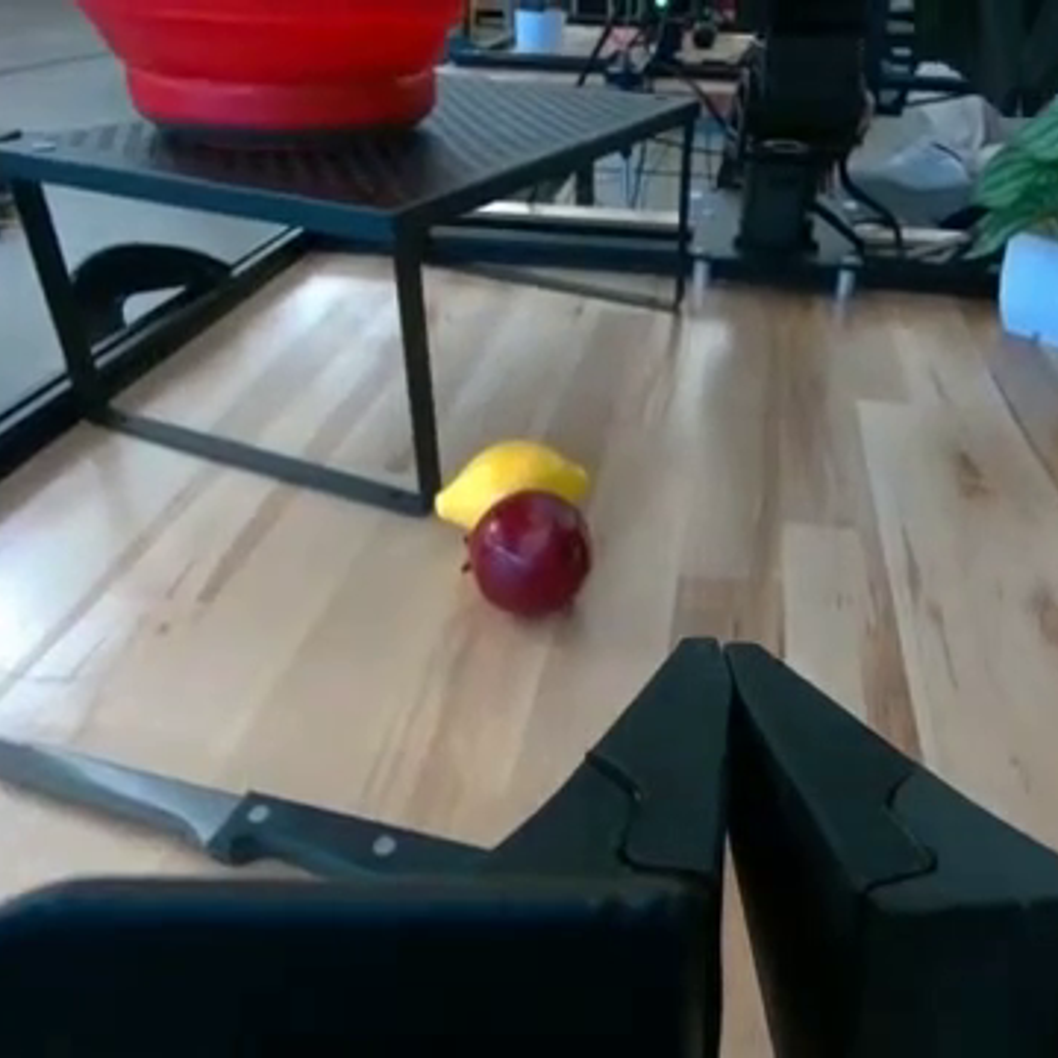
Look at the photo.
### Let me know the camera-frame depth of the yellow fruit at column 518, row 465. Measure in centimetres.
40.3 centimetres

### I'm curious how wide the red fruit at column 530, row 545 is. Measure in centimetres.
4.6 centimetres

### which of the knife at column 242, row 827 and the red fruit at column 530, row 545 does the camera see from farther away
The red fruit

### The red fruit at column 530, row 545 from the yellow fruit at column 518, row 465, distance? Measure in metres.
0.059 metres

